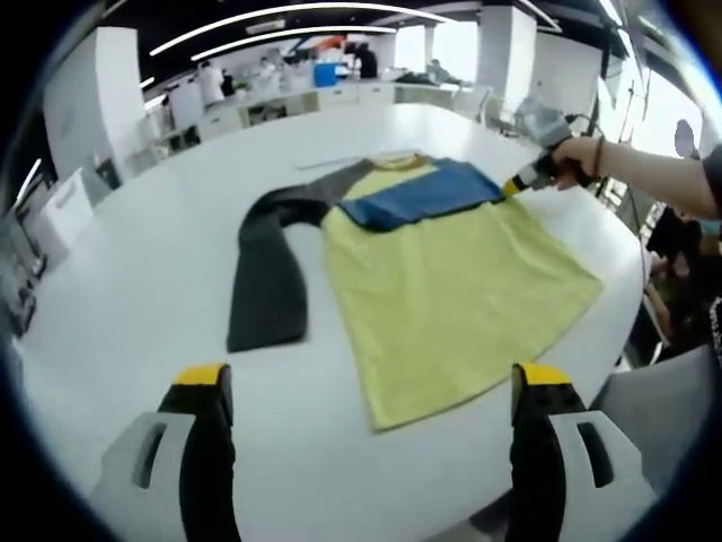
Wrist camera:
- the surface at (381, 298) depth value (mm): 234
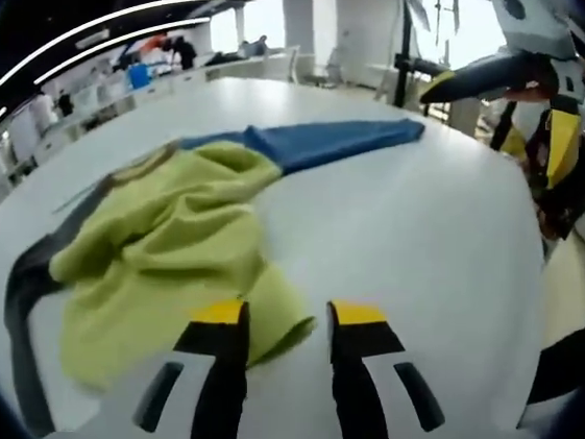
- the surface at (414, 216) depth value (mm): 191
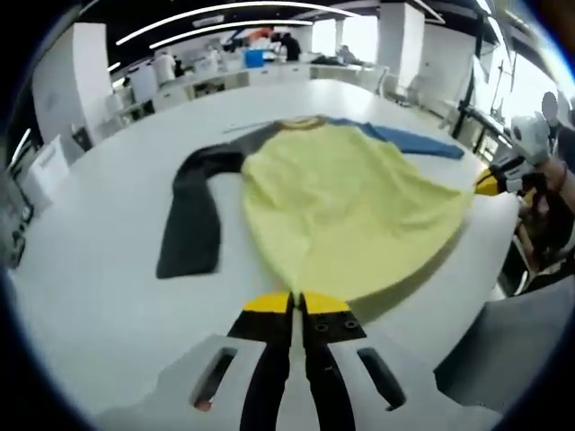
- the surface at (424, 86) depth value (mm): 2301
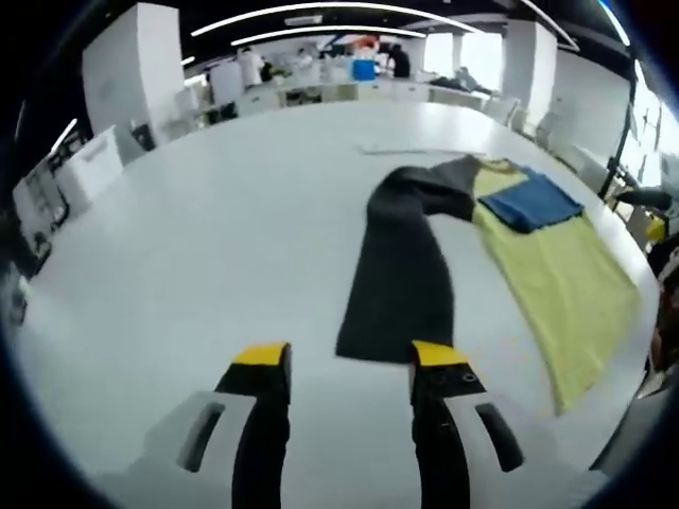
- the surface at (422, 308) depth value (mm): 169
